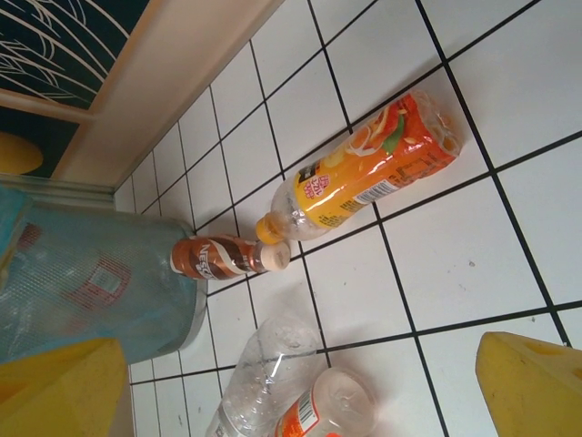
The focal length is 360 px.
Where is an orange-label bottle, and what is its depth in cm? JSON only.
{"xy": [409, 141], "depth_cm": 24.4}
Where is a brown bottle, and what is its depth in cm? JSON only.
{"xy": [221, 257], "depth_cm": 40.9}
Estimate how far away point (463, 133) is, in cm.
27.7
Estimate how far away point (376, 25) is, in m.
0.337
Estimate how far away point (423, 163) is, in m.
0.250
